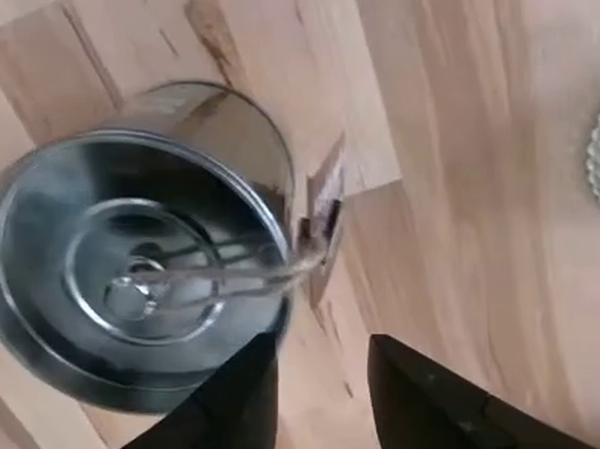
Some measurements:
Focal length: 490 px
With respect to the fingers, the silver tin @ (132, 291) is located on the left.
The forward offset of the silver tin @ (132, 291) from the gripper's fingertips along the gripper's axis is 1.6 cm.
